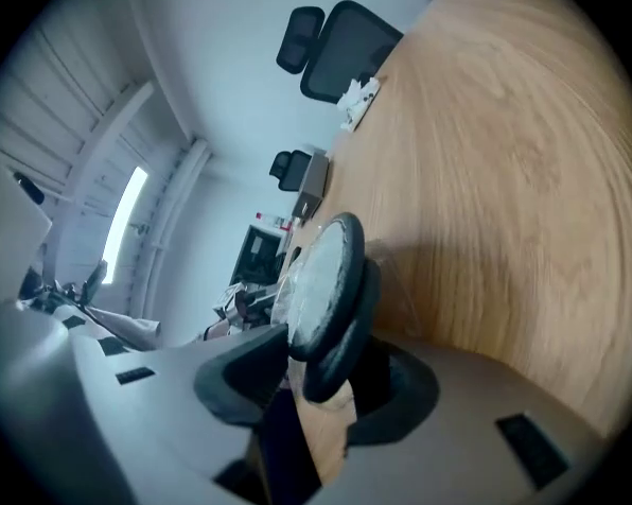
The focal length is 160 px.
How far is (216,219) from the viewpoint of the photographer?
264.2 cm

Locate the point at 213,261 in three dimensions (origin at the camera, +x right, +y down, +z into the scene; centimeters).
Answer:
(-189.4, 17.3, 266.7)

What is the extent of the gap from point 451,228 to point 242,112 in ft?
7.00

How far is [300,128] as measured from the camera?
4.730 ft

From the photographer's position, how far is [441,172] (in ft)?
0.31

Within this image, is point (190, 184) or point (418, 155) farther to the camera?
point (190, 184)

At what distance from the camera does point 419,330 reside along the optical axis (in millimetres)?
81

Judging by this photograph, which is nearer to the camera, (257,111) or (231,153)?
(257,111)

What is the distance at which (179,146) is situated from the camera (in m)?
1.90

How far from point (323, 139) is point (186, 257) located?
10.011ft

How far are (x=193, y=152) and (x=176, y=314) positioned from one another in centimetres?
300.7

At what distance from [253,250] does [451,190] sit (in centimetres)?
319.2

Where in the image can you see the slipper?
(318, 271)

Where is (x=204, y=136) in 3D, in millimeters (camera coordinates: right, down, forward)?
(-1631, -1702, 1737)

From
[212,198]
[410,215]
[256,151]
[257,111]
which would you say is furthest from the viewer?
[212,198]

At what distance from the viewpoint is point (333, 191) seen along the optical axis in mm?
378

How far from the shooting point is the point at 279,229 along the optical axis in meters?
2.96

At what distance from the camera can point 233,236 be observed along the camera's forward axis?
2.73 meters
